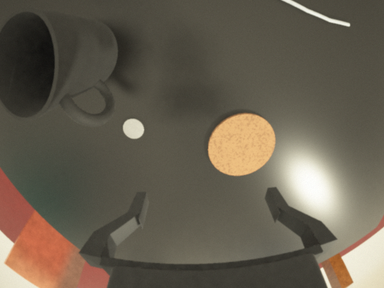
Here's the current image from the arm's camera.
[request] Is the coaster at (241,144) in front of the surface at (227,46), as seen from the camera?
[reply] no
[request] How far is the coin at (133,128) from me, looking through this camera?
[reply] 20.8 cm
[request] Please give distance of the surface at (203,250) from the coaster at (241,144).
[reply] 26.5 cm
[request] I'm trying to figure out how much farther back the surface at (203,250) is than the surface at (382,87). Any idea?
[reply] 16.9 cm
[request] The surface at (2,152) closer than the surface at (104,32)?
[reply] no
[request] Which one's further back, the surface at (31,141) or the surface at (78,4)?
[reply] the surface at (31,141)
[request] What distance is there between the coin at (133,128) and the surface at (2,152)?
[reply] 30.7 cm
